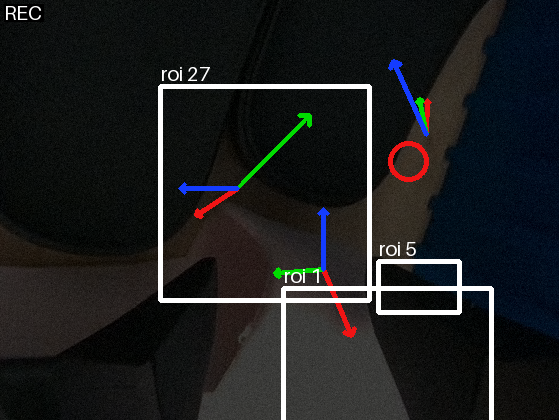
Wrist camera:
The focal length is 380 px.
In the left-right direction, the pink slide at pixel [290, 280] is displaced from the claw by 4 millimeters left.
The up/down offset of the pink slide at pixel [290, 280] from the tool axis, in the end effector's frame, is 1 millimeter down.
